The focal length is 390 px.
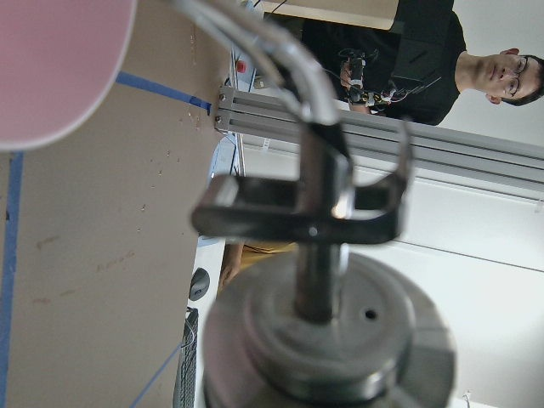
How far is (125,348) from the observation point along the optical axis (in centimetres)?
45.0

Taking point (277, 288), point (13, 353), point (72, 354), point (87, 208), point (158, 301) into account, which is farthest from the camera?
point (158, 301)

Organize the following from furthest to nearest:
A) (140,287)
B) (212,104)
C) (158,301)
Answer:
(212,104), (158,301), (140,287)

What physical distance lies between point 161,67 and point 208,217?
298mm

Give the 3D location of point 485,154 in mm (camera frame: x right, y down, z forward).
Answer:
(293, -67, 542)

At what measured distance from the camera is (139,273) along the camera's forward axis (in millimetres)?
447

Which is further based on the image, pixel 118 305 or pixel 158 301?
pixel 158 301

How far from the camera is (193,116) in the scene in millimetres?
515

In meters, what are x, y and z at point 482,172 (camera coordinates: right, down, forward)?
(0.291, -0.043, 0.547)

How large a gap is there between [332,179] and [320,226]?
0.056ft

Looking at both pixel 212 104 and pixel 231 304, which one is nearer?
pixel 231 304

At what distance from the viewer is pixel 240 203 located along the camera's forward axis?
0.565 ft

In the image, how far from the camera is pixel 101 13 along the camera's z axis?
0.103 metres

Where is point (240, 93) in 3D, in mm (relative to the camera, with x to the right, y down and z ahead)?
(-47, -162, 581)

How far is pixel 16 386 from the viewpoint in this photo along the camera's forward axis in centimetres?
27.5

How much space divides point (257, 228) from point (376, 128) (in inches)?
17.99

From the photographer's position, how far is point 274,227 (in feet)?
0.471

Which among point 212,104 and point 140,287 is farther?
point 212,104

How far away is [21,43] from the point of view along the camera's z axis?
0.102 m

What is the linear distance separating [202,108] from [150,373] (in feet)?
1.248

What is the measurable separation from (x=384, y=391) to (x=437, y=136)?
1.568ft

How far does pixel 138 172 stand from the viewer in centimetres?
39.5

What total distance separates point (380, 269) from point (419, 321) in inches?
1.09
